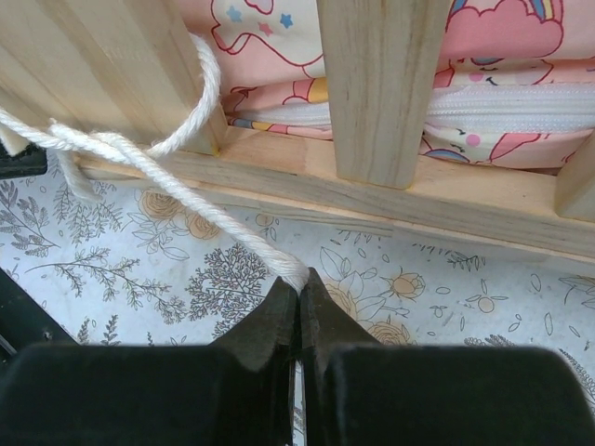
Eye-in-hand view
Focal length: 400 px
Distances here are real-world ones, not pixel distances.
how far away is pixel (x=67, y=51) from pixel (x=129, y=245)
7.5 inches.
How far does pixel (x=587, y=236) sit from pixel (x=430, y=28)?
3.8 inches.
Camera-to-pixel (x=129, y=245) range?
11.4 inches.
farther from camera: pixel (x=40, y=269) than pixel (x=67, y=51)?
Yes.
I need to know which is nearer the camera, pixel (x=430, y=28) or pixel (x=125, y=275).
Pixel (x=430, y=28).
